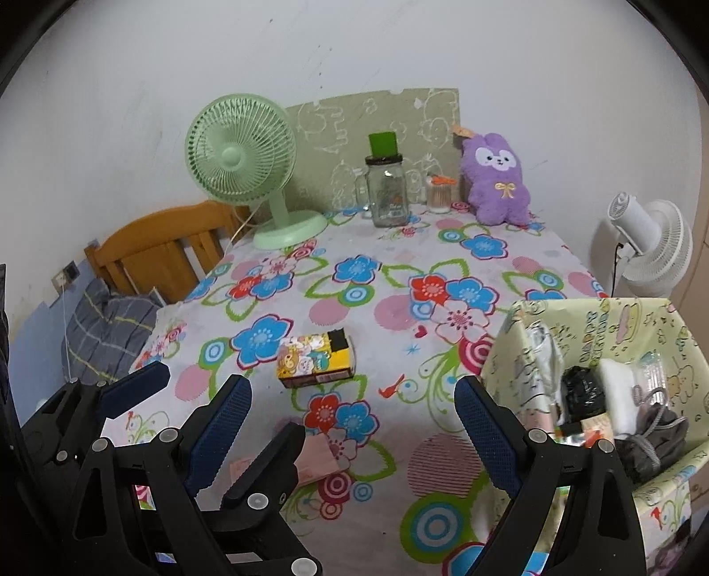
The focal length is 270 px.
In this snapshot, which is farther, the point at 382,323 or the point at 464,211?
the point at 464,211

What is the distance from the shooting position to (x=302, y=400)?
25.0 cm

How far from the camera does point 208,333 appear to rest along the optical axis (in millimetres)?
356

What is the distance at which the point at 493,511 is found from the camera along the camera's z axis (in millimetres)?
136

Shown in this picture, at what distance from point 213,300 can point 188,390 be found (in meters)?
0.187

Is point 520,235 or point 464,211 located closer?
point 520,235

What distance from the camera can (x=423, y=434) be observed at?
0.665ft

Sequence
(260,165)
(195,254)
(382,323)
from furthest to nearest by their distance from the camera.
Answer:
(195,254) → (260,165) → (382,323)

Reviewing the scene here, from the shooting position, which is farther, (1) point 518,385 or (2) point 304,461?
(2) point 304,461

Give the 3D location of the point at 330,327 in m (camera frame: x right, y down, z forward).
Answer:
(-0.026, 0.029, 0.326)

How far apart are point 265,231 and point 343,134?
0.946ft

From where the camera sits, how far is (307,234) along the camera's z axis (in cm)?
54.7

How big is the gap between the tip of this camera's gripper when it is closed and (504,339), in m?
0.111

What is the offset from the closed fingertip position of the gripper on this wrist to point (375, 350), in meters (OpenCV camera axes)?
(0.023, 0.013, 0.157)

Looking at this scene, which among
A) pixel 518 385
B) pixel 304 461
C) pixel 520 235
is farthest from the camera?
pixel 520 235

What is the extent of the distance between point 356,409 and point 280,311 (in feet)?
0.622

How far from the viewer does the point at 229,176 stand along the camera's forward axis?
1.324 feet

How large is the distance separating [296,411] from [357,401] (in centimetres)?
5.9

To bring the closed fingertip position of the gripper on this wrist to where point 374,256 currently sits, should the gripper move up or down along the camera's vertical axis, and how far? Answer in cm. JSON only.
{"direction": "up", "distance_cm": 11.3}

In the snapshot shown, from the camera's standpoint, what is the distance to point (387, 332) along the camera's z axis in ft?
0.997

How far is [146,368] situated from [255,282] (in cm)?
32.7

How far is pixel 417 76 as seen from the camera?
428 mm

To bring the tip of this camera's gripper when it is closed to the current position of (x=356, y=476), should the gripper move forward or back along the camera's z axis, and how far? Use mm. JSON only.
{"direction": "forward", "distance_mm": 55}

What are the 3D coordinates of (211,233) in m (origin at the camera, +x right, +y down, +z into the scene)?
(-0.418, -0.209, 0.716)

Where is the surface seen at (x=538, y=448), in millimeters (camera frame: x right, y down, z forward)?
(57, 45, 61)

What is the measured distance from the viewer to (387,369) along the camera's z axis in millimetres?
264

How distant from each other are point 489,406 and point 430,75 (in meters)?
0.642
